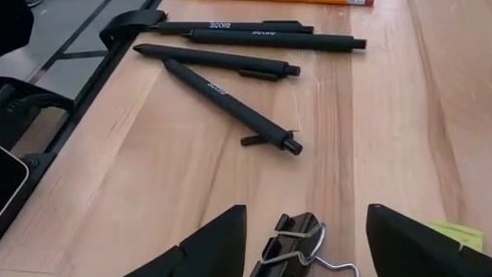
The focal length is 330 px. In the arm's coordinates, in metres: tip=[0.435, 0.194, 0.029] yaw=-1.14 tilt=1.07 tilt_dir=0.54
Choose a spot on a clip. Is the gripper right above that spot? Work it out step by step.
Clip: at (293, 259)
Where the gripper would land: (314, 250)
Error right in the image ≈ -0.007 m
Error up in the image ≈ -0.004 m
Image right, in the arm's axes = (cos(yaw), sin(yaw)) = (cos(-1.14), sin(-1.14)) = (0.418, -0.909)
Image up, in the arm's axes = (-sin(yaw), cos(yaw)) = (0.909, 0.418)
Move = error right × image right + error up × image up = -0.007 × (0.418, -0.909) + (-0.004) × (0.909, 0.418) = (-0.007, 0.005) m
New position = tip + move = (0.435, 0.194) + (-0.007, 0.005) = (0.428, 0.199) m
Distance to move = √((-0.007)² + 0.005²) = 0.009 m
Lined up (within 0.02 m)? 0.009 < 0.02, so yes
